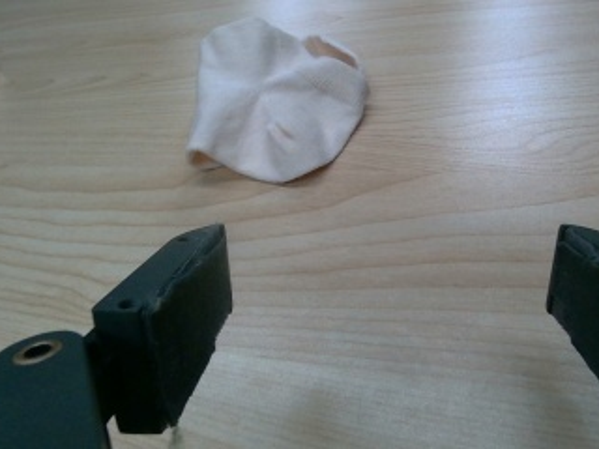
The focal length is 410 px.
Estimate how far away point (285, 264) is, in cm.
15.1
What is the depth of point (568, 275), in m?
0.09
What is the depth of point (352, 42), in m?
0.26
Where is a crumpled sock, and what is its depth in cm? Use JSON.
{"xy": [274, 100], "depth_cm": 19.6}
